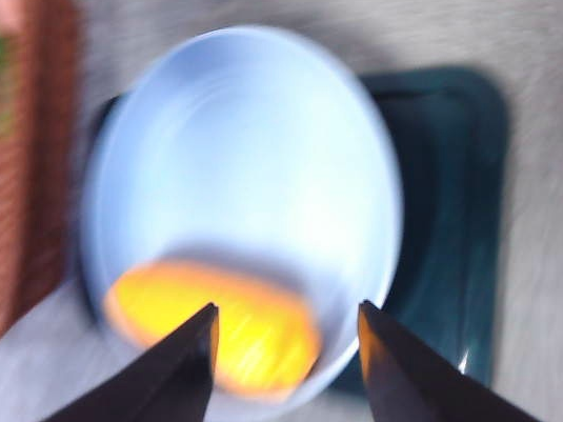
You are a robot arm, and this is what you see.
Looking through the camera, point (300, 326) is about 210 millimeters away.
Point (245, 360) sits 209 millimeters from the camera.
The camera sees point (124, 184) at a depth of 301 millimeters.
